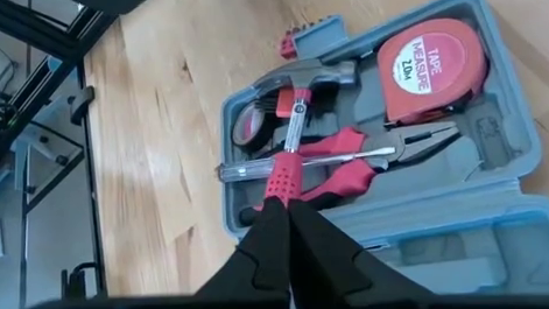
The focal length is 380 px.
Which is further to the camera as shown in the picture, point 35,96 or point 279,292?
point 35,96

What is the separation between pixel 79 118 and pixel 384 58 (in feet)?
1.494

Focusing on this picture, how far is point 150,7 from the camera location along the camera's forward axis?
505 millimetres

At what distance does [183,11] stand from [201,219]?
0.264 meters

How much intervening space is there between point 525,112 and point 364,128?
8.9 centimetres

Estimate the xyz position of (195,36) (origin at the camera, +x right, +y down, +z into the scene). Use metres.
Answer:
(-0.090, -0.133, 0.425)

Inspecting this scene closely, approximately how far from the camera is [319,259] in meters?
0.072

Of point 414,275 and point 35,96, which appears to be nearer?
point 414,275

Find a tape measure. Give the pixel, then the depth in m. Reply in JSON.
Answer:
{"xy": [429, 60], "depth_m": 0.231}

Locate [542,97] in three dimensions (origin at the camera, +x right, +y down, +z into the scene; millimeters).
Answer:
(147, -31, 215)

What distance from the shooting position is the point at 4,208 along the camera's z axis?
86.53 inches

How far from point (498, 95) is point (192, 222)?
25.4 centimetres

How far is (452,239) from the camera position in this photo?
20.9 centimetres

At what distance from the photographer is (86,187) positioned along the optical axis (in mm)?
472

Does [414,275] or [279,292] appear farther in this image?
[414,275]

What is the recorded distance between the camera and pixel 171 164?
38.3cm

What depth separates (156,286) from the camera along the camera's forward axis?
346 millimetres

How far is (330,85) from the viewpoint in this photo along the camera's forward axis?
0.897 ft
